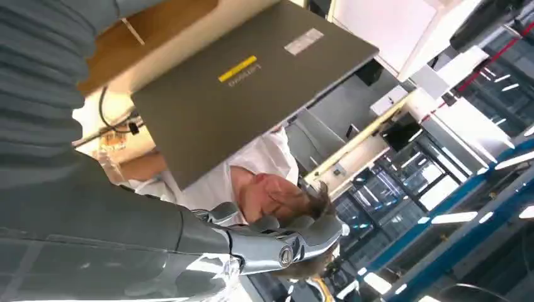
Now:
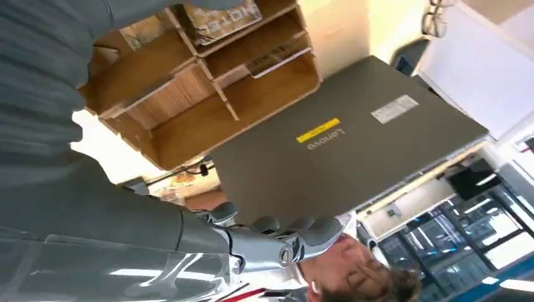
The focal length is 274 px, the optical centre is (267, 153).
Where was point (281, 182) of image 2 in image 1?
[206, 118]
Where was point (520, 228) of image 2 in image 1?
[443, 172]
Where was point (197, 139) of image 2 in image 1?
[104, 67]
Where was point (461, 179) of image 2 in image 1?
[392, 133]
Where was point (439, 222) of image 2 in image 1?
[382, 179]
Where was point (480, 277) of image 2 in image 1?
[416, 220]
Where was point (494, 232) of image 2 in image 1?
[426, 181]
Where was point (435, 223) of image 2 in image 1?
[378, 180]
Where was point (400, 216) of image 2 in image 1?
[344, 174]
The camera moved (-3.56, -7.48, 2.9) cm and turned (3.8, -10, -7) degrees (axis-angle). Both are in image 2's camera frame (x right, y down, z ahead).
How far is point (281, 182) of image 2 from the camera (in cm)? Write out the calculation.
In image 1: (206, 118)
Lens distortion: small
With the camera's turn undone = (206, 118) rotated by (-3.8, 10, 7) degrees = (258, 133)
Disparity in y = 133 - 182 = -49 px
Pixels from centre = 133 - 153 = -20 px
Depth = (focal length * move down - pixels from centre * move ahead) / disparity = (274 * (-7.48) - (-20) * 2.9) / (-49) = (-2049.52 - (-58)) / (-49) = -1991.52 / (-49) = 40.6 cm
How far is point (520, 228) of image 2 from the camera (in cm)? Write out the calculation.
In image 1: (443, 172)
Lens distortion: small
With the camera's turn undone = (443, 172) rotated by (-3.8, 10, 7) degrees = (517, 222)
Disparity in y = 222 - 228 = -6 px, too small to triangulate
Depth: about 434.3 cm
